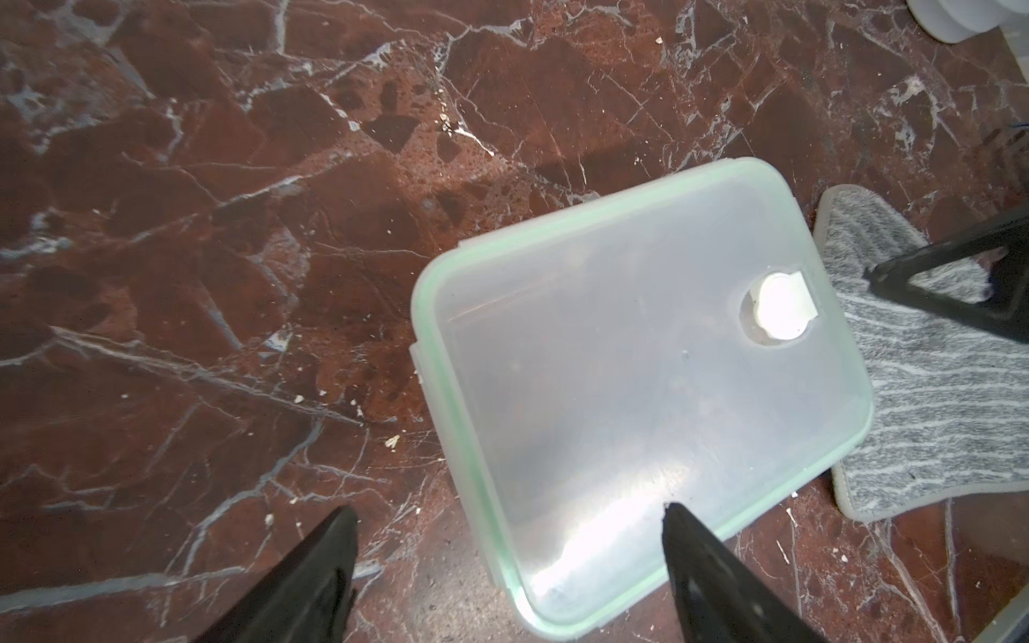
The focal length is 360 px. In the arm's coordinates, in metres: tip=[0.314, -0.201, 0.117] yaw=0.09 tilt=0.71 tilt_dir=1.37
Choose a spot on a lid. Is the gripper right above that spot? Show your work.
Lid: pixel (641, 367)
Spot straight below the gripper: (490, 494)
Offset right in the picture ≈ 0.062 m
Offset up in the picture ≈ 0.042 m
Picture right, in the arm's axes = (cos(yaw), sin(yaw)) = (cos(0.09), sin(0.09)) = (0.996, 0.090)
Picture up, in the arm's axes = (-sin(yaw), cos(yaw)) = (-0.090, 0.996)
Move = offset right × picture right + offset up × picture up = 0.062 × (0.996, 0.090) + 0.042 × (-0.090, 0.996) = (0.058, 0.047) m
New position = tip + move = (0.314, -0.201) + (0.058, 0.047) = (0.372, -0.154) m
Length of the move = √(0.058² + 0.047²) = 0.075 m
Lined up (within 0.02 m)? 0.075 ≥ 0.02, so no
